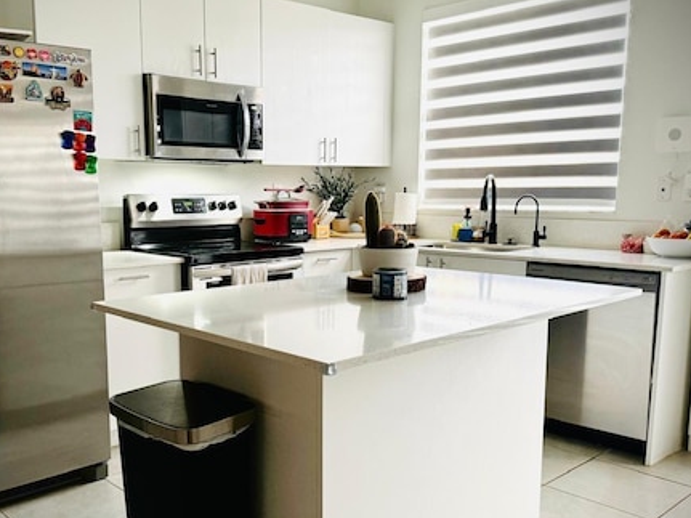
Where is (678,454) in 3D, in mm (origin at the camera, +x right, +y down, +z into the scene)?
(1604, 948, 3475)

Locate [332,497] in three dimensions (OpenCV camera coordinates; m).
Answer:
(-0.03, 0.63, 1.83)

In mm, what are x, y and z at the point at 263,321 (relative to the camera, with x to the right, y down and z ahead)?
(-229, 175, 1931)

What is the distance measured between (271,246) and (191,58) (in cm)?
113

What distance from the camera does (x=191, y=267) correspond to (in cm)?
343

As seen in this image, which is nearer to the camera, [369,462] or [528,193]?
[369,462]

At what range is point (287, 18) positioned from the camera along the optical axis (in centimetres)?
426

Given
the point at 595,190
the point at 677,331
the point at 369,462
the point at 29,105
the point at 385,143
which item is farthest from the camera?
the point at 385,143

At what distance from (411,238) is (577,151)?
4.02ft

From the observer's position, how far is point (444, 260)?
4076 mm

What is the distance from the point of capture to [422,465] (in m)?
2.12

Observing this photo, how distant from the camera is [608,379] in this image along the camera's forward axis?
11.4 feet

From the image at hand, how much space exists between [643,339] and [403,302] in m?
1.59

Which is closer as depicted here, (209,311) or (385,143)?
(209,311)

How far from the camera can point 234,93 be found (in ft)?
13.0

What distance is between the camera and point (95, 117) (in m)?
3.42

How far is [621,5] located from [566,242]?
132 centimetres

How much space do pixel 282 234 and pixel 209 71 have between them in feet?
3.38

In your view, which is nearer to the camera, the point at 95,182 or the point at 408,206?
the point at 95,182

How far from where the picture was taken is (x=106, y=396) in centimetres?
302

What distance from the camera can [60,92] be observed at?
2.75 m

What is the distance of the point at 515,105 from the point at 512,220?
0.71 metres

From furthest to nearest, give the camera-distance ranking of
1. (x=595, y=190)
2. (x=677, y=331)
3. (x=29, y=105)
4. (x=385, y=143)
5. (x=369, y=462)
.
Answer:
(x=385, y=143) > (x=595, y=190) > (x=677, y=331) > (x=29, y=105) > (x=369, y=462)
